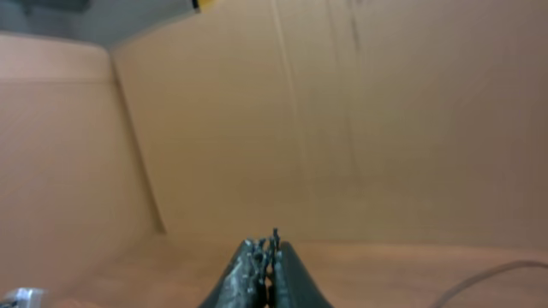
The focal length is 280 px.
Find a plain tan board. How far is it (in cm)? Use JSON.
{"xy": [77, 204], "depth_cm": 94.2}
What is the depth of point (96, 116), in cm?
104.0
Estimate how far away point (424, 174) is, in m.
0.668
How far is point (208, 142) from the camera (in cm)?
94.2
